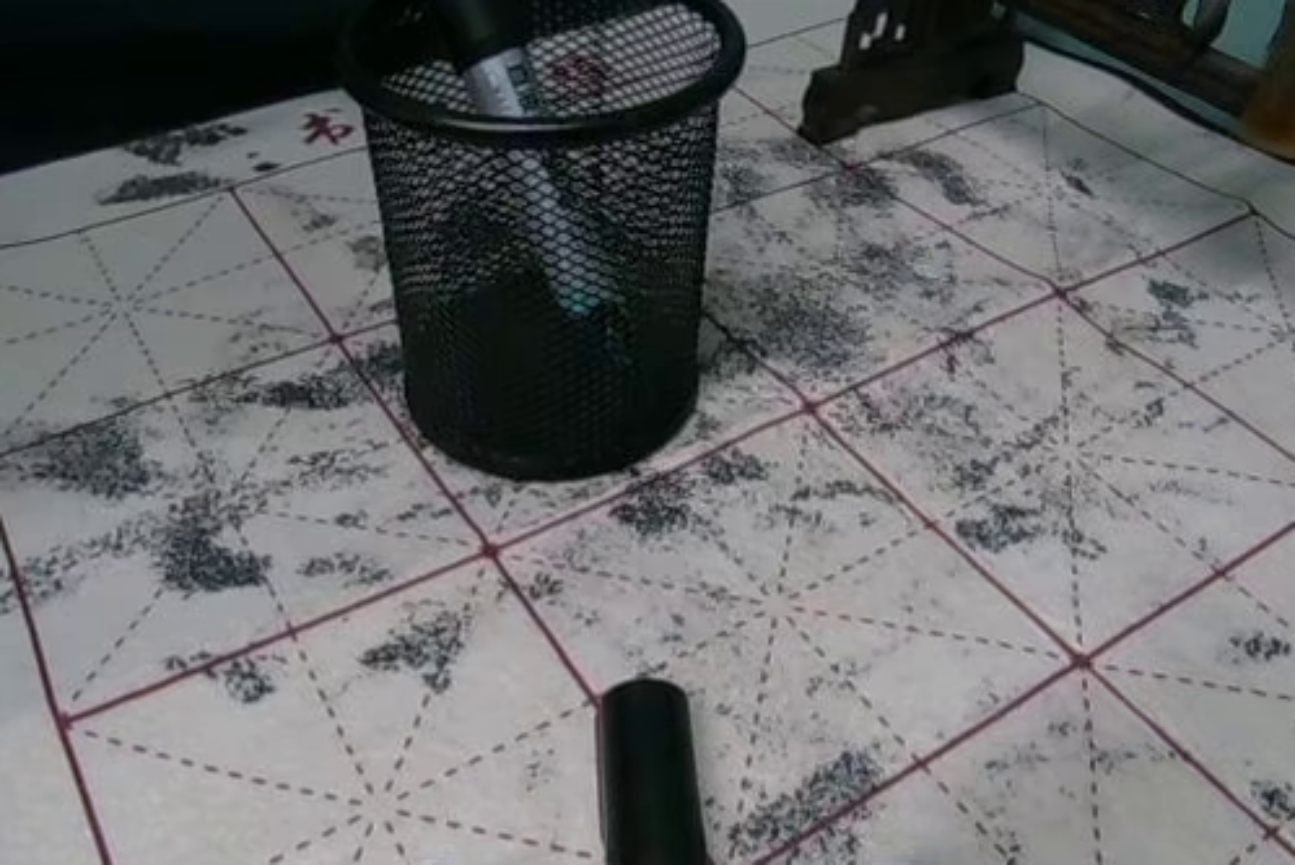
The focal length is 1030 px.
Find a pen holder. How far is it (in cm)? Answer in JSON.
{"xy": [551, 232], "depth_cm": 21.4}
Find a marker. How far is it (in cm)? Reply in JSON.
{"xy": [650, 772], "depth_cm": 19.3}
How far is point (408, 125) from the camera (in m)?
0.199
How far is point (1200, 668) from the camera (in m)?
0.230
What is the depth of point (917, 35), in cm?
37.5
